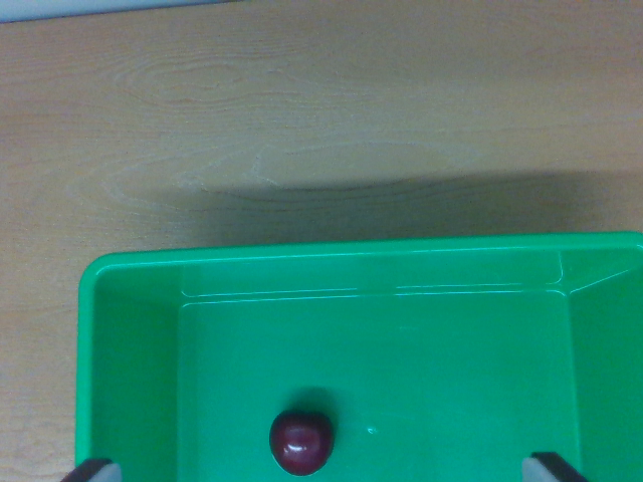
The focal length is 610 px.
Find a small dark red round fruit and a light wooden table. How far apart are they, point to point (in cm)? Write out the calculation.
Small dark red round fruit: at (300, 442), depth ≈ 46.0 cm
Light wooden table: at (301, 110), depth ≈ 54.7 cm
Difference across the image ≈ 26.7 cm
Depth difference = 54.7 - 46.0 = 8.7 cm
Total distance = √(difference across the image² + depth difference²) = √(26.7² + 8.7²) = 28.1 cm
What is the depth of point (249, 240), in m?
0.54
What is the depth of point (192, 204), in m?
0.55
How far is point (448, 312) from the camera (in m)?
0.51
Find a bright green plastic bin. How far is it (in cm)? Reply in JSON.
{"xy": [131, 291], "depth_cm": 45.4}
